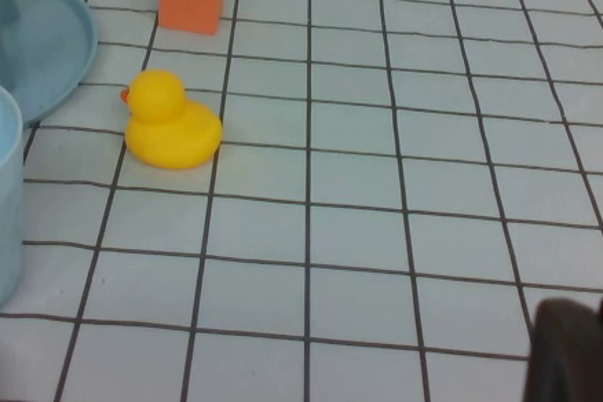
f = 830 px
Query: With the yellow duck as reference, answer right or left: where is the cup stand near (29, 37) in the image?
Result: left
Query: Quick check: is the yellow duck less than 3 in wide?
Result: yes
Query: Which vertical direction in the image is the yellow duck from the cup stand near (29, 37)? Answer up or down.
Result: down
